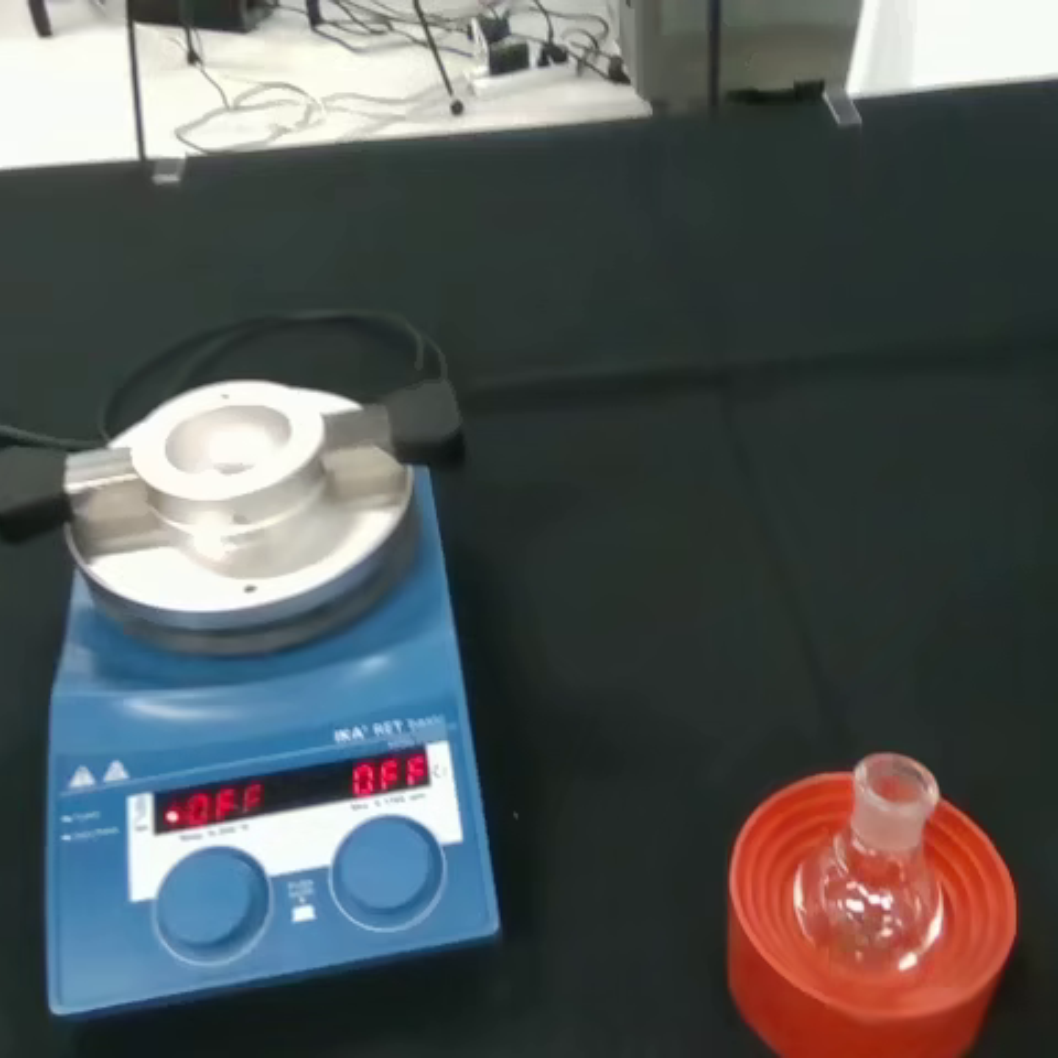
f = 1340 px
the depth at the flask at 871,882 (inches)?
17.7 inches
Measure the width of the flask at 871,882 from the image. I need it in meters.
0.045 meters
